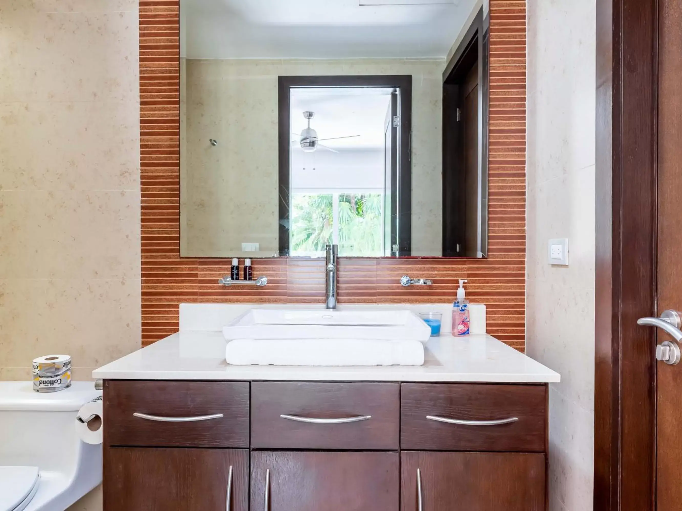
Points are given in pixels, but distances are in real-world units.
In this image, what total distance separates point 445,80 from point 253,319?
116cm

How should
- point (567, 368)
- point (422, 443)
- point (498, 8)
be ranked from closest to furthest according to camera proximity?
point (422, 443)
point (567, 368)
point (498, 8)

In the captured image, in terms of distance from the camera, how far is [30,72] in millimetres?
1554

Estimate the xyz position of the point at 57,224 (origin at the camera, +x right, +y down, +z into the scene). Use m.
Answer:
(-1.11, -0.12, 1.56)

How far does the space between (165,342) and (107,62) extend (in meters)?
1.10

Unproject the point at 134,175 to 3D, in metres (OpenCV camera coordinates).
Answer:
(-0.80, -0.31, 1.57)

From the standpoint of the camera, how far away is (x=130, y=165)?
5.13ft

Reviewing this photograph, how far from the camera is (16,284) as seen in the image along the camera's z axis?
5.14 feet

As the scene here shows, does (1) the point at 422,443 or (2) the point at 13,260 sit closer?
(1) the point at 422,443

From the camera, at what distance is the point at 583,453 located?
114 centimetres

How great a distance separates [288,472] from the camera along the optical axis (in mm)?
1042

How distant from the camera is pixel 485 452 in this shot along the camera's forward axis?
1.04 metres

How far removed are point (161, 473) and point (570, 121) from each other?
1.50 m

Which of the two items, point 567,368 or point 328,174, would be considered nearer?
point 567,368

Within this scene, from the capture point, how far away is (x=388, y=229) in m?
1.57

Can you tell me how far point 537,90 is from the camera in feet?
4.76

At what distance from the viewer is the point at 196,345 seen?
1.35 m

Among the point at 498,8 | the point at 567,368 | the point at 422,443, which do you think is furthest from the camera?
the point at 498,8

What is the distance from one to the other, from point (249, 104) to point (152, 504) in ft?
4.42

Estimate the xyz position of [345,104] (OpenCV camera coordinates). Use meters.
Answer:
(0.02, -0.58, 1.57)

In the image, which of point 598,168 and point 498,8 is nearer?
point 598,168

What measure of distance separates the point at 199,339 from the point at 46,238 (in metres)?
0.76

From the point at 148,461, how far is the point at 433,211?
123 centimetres
